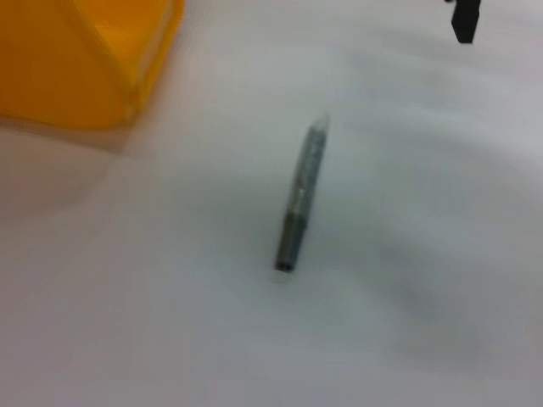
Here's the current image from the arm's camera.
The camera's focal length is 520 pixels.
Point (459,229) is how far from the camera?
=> Close to 33.0 centimetres.
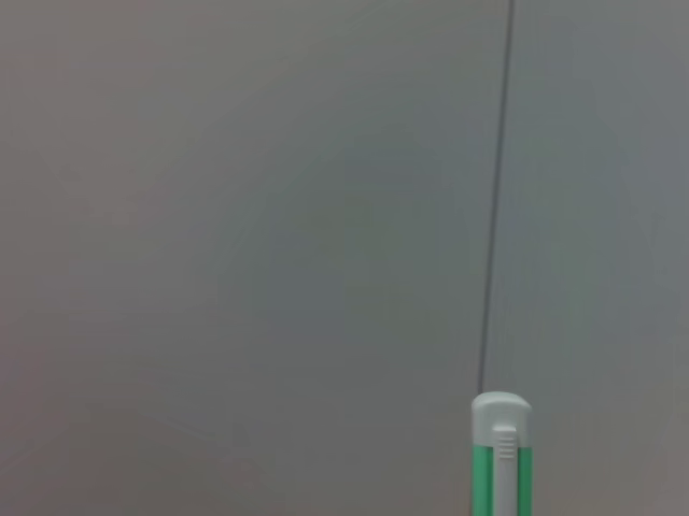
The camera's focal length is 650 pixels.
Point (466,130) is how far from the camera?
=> Close to 35.8 centimetres.
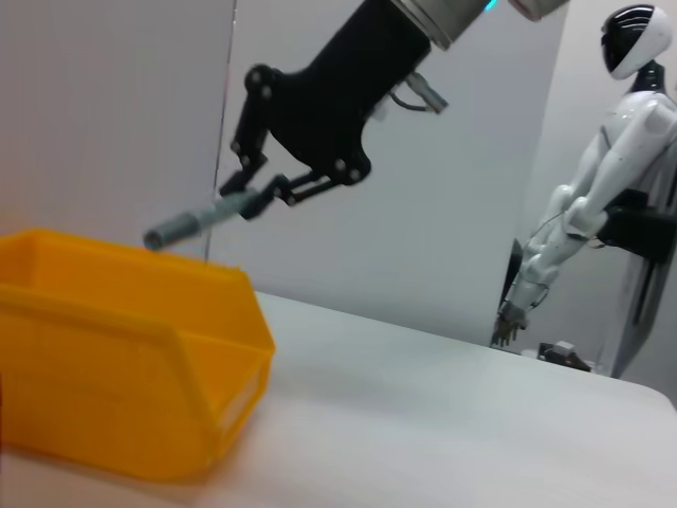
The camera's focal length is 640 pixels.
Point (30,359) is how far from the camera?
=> Close to 41.6 centimetres.
